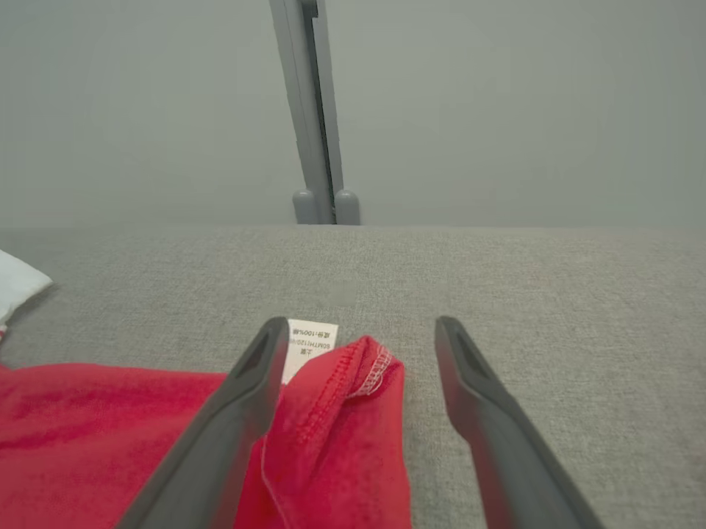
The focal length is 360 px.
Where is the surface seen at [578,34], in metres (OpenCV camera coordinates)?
(0.253, -0.258, 0.418)

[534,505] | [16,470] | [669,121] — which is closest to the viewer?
[534,505]

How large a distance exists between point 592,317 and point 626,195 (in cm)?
43.0

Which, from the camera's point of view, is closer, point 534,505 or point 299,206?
point 534,505

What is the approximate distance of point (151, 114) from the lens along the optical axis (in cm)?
55.8

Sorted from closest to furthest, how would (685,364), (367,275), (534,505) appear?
(534,505)
(685,364)
(367,275)

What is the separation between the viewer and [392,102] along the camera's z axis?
49.7cm

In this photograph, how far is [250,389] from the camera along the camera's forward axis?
0.258 feet

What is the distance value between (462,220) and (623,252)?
34.3cm

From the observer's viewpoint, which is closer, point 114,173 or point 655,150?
point 655,150

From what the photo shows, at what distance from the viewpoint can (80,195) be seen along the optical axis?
2.195ft

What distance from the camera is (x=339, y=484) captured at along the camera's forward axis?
121mm

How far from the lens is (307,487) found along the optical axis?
0.395 feet

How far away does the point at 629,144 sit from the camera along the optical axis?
18.60 inches

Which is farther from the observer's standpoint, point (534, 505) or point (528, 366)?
point (528, 366)

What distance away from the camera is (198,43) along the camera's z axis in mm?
494

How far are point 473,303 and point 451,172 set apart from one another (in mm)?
373

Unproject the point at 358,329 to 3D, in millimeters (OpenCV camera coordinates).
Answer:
(3, 35, 191)

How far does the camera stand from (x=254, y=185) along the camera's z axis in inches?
23.80

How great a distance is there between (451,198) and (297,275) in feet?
1.269

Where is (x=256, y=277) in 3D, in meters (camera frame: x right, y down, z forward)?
(-0.063, 0.009, 0.236)

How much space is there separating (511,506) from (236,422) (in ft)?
0.174

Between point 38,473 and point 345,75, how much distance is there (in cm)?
49.6
